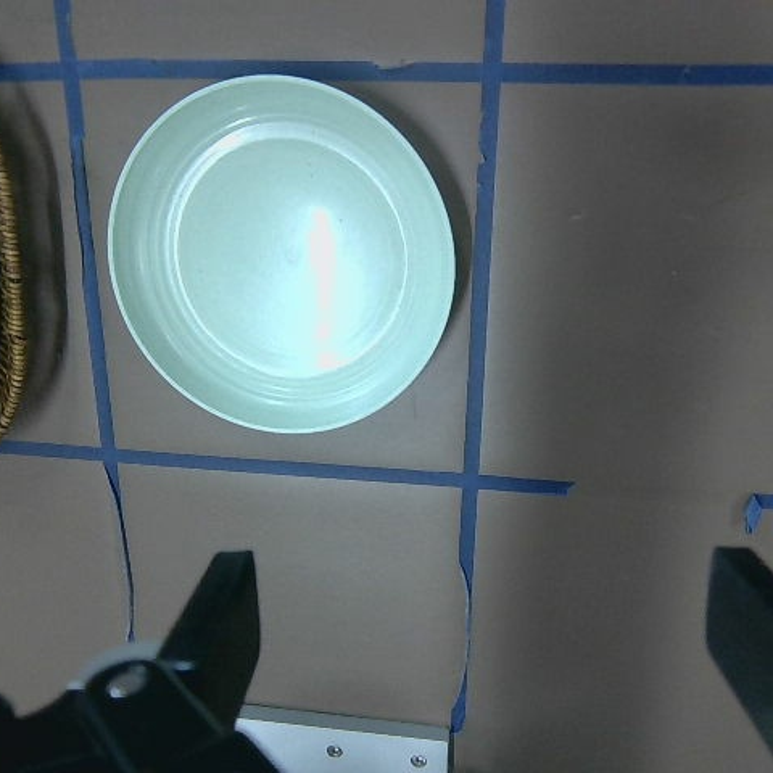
How far into the scene is the plate at (282, 240), counting from the camera? (Unit: cm) No need to be exact. Just the number. Answer: 43
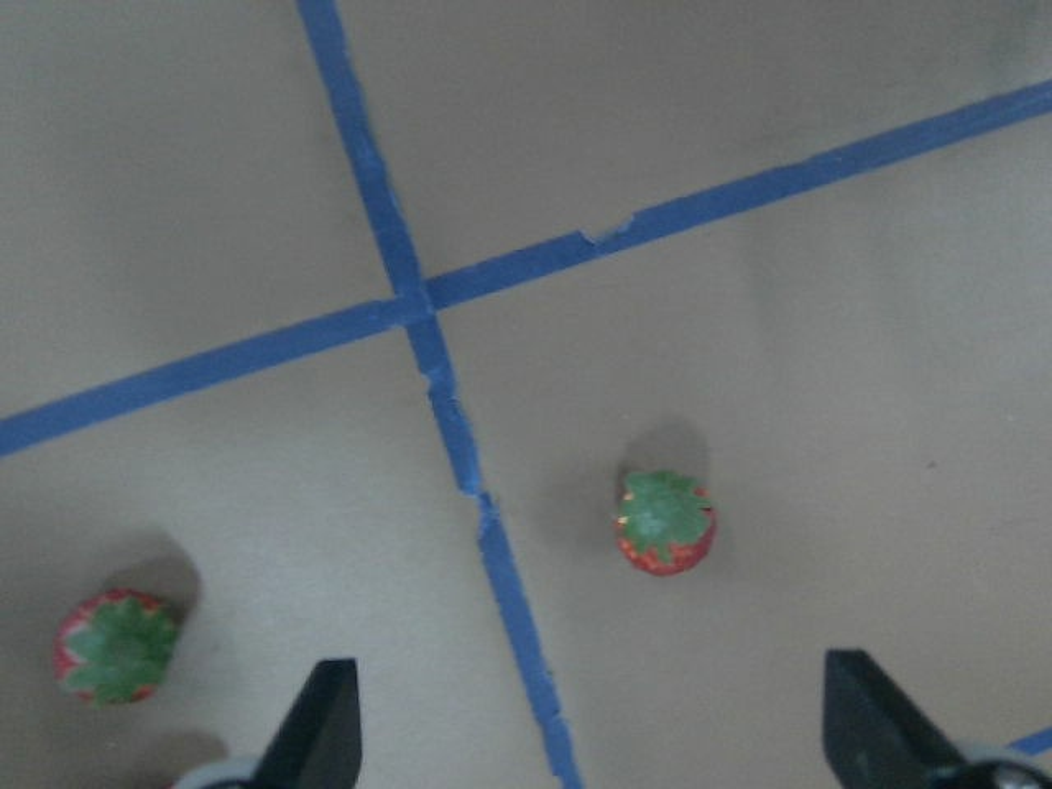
How far into the scene is the strawberry at (666, 525), counting from the camera? (Unit: cm) No need to be exact. Just the number. Answer: 22
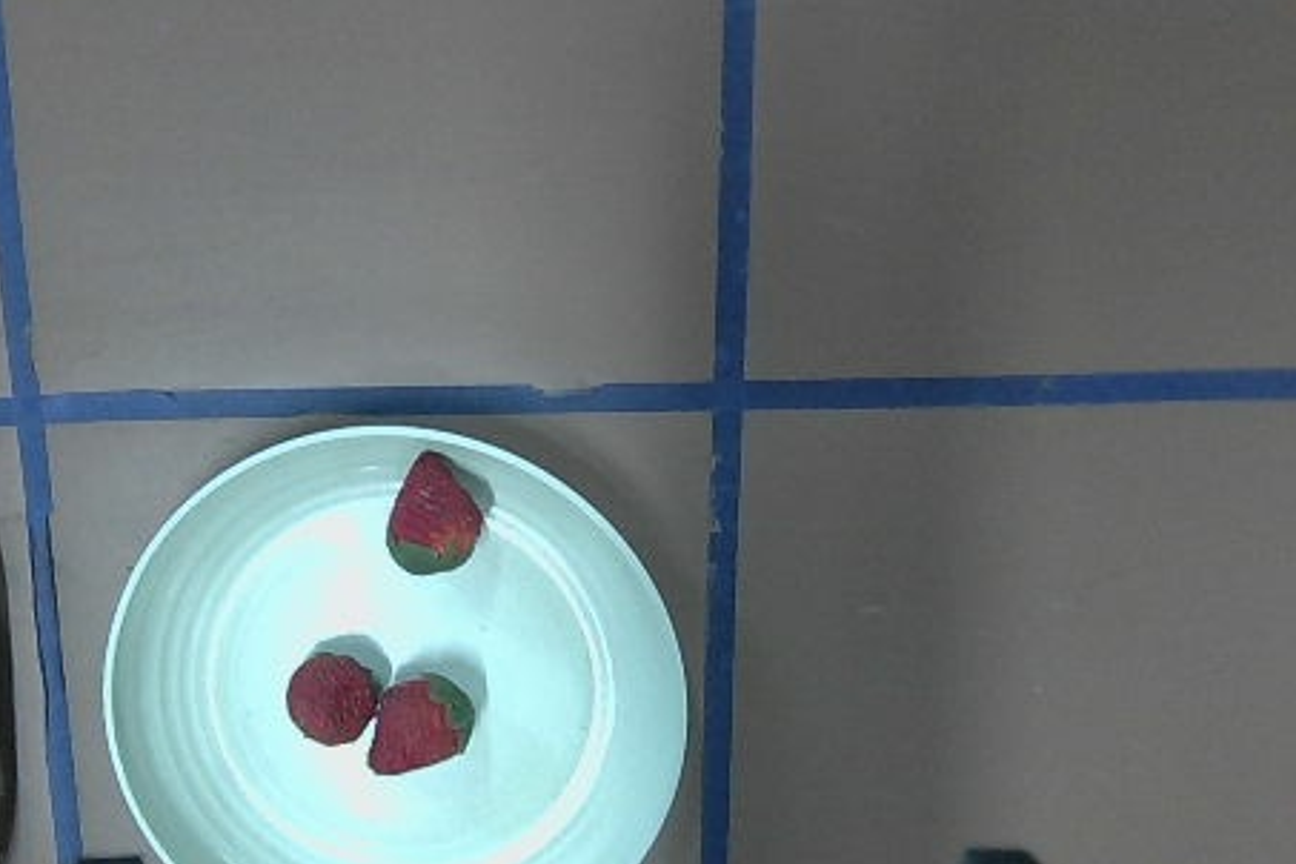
How far into the scene is the strawberry at (433, 530), counting from the camera? (Unit: cm) No need to be exact. Just the number. Answer: 42
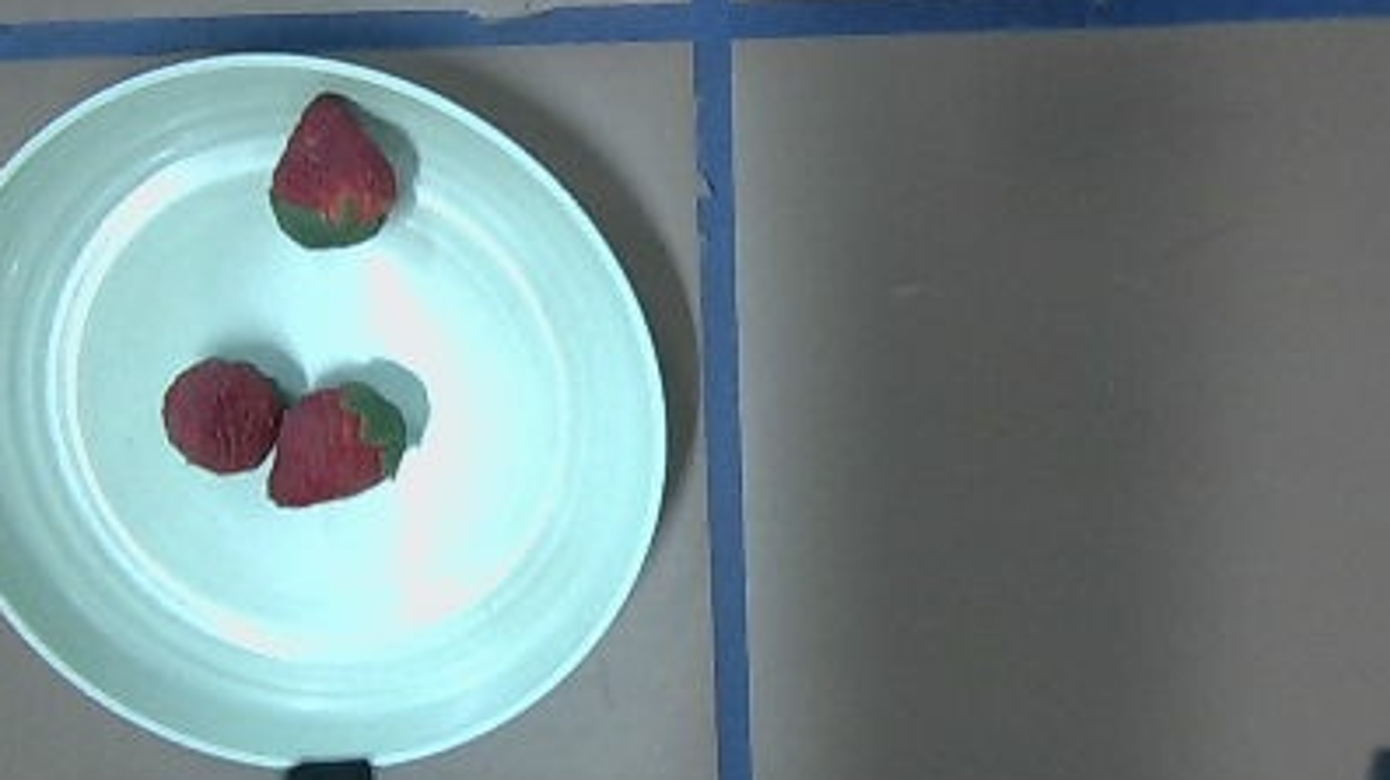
How far into the scene is the plate at (390, 620), counting from the camera? (Unit: cm) No need to be exact. Just the number. Answer: 46
